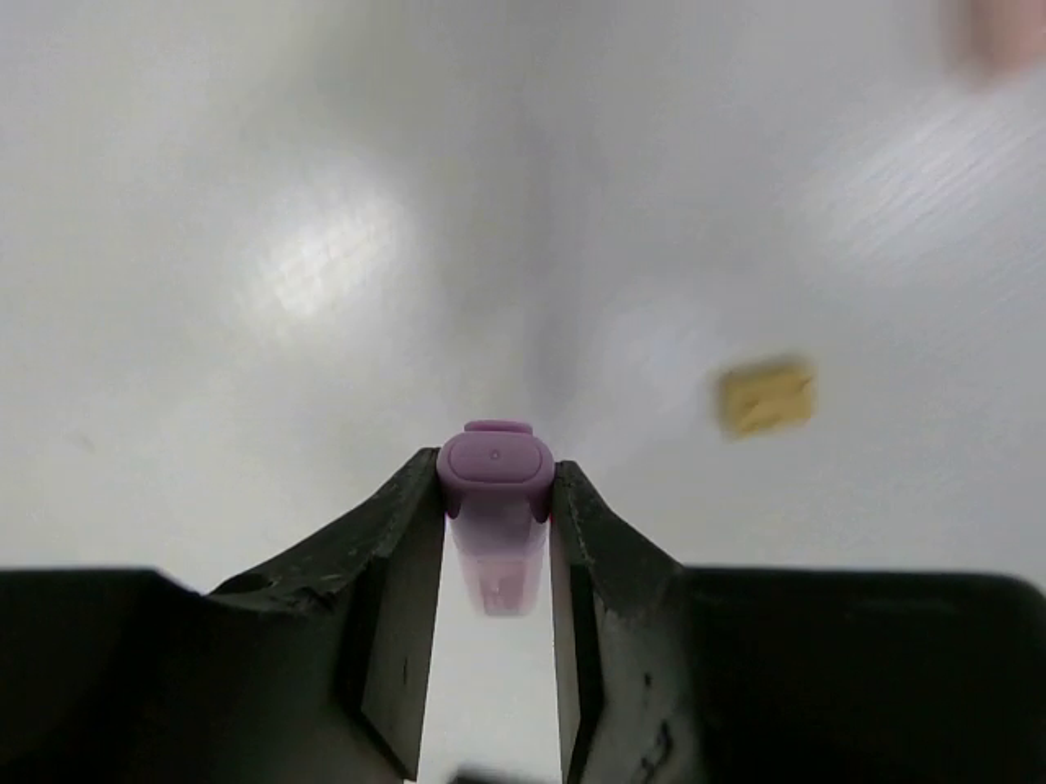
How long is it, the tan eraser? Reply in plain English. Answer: At full length, the tan eraser measures close to 3.9 centimeters.
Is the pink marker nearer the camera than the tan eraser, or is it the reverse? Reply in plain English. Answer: The pink marker and the tan eraser differ in depth, and the closer of them is the pink marker.
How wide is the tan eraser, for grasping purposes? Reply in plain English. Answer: The true width of the tan eraser is 2.8 centimeters.
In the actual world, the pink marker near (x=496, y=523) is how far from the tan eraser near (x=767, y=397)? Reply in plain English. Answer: As the crow flies, the pink marker to the tan eraser is 15.1 centimeters.
